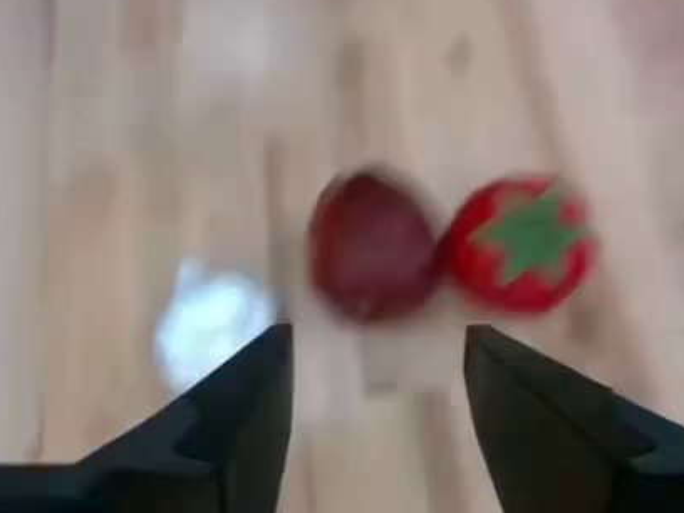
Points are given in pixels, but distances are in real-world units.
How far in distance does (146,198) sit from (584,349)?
26.0cm

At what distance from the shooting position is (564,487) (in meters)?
0.070

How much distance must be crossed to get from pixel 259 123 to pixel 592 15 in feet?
0.716

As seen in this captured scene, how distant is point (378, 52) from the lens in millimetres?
341

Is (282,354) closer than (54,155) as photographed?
Yes

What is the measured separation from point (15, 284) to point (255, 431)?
0.299 metres

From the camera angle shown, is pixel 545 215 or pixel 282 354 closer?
pixel 282 354

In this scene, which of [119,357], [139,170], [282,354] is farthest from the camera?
[139,170]

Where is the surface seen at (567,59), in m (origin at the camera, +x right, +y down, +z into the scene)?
(0.138, -0.120, 0.332)

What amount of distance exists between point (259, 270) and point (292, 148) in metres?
0.077

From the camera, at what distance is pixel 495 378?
0.090m

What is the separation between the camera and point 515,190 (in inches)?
9.65

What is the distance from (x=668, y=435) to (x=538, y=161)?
27.4 cm

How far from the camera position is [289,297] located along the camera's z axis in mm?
303

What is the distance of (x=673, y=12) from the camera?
1.103 ft

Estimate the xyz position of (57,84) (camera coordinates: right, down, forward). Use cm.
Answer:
(-18.2, -11.0, 34.8)

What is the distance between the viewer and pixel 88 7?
363 mm

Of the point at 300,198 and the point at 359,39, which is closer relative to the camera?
the point at 300,198

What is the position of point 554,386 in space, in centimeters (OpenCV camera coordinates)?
(3.0, 1.8, 7.7)

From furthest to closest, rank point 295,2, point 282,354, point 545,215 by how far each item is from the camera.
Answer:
point 295,2, point 545,215, point 282,354

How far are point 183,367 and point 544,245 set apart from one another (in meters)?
0.171

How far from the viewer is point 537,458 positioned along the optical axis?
3.02 inches

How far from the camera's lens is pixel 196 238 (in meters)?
0.315
